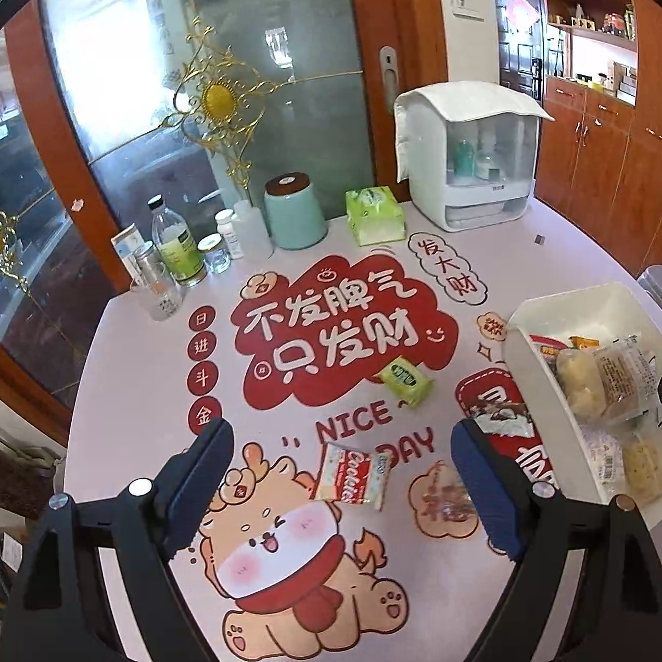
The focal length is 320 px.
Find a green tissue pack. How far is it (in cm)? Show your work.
Location: (374, 217)
Endpoints: (347, 219), (403, 211)
Size in the image = √((403 − 347)² + (219 − 211)²) = 57 px
Physical size ≈ 10.7 cm
Distance = focal length × physical size / size in the image = 320 × 10.7 / 57 = 60.1 cm
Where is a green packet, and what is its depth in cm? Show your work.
Location: (404, 380)
Endpoints: (389, 363), (425, 399)
Size in the image = √((425 − 389)² + (399 − 363)²) = 51 px
Physical size ≈ 6.5 cm
Distance = focal length × physical size / size in the image = 320 × 6.5 / 51 = 40.8 cm
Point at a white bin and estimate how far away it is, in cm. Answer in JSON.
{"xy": [518, 345], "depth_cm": 34.5}
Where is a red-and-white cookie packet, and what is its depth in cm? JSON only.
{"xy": [352, 475], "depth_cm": 32.5}
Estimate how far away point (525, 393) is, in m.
0.349
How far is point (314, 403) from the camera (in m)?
0.407
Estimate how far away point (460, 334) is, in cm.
44.4
